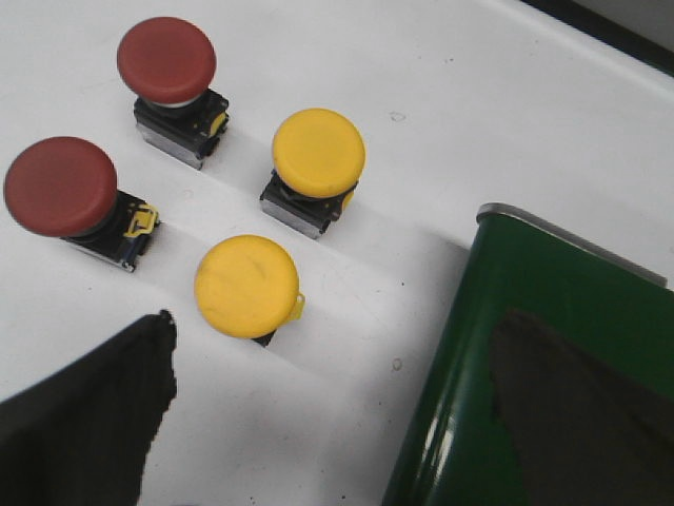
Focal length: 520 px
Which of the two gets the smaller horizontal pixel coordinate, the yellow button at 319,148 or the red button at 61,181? The red button.
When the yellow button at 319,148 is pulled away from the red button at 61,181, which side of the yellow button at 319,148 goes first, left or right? Right.
